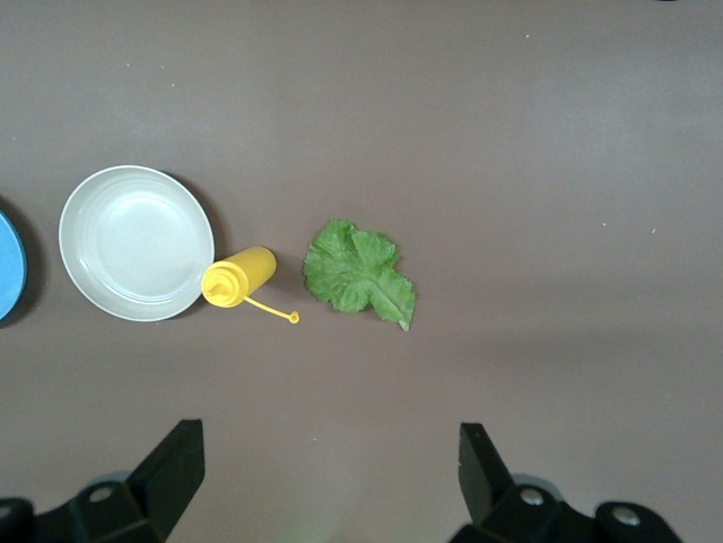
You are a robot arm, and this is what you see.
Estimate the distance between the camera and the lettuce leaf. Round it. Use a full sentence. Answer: The lettuce leaf is at a depth of 56 centimetres.
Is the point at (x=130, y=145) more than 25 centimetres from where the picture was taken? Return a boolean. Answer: True
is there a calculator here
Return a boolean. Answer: False
